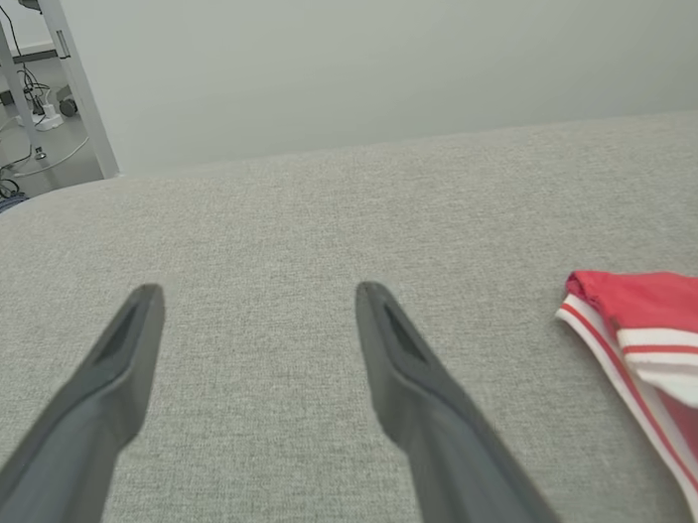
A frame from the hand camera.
Compare the depth of point x=191, y=22 and point x=594, y=140; which is closer to the camera?
Answer:
point x=594, y=140
Compare the depth of point x=325, y=492 and point x=43, y=458; which is closer to the camera?
Answer:
point x=43, y=458
Compare the depth of point x=532, y=459 and point x=60, y=512; which is closer to the camera?
Answer:
point x=60, y=512
How far off is point x=307, y=456 from whoever took this picture (inches)? Number only.
Answer:
7.8
Find the real distance, not the image one, between point x=307, y=456 and point x=43, y=458. [inches] Number only.
Answer:
6.0
What is the true 3D distance from point x=594, y=140 to point x=325, y=492 (inches)? Number only.
Answer:
13.6
Give the 3D distance separating point x=60, y=512 and point x=191, y=22. [inches] Number only.
Answer:
25.2
